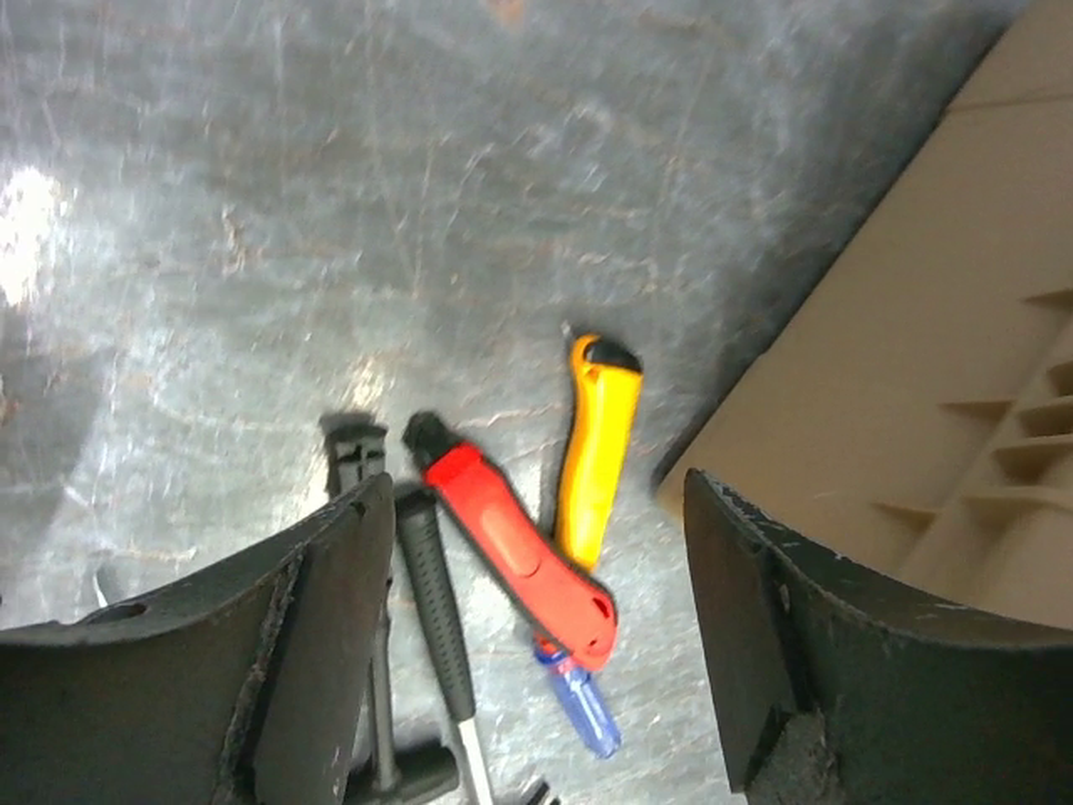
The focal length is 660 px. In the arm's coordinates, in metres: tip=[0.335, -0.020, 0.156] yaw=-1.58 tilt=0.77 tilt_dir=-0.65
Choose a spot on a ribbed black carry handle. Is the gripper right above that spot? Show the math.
Ribbed black carry handle: at (414, 507)
Going straight down, the gripper lands at: (360, 369)
Gap right in the image ≈ 0.016 m
Gap up in the image ≈ -0.060 m
Image right, in the arm's axes = (cos(yaw), sin(yaw)) = (cos(-1.58), sin(-1.58)) = (-0.009, -1.000)
Image up, in the arm's axes = (-sin(yaw), cos(yaw)) = (1.000, -0.009)
Move = gap right × image right + gap up × image up = 0.016 × (-0.009, -1.000) + (-0.060) × (1.000, -0.009) = (-0.060, -0.015) m
Target = tip + move = (0.335, -0.020) + (-0.060, -0.015) = (0.275, -0.035) m
Length of the move = √((-0.060)² + (-0.015)²) = 0.062 m
Lined up (within 0.02 m)? 0.062 ≥ 0.02, so no
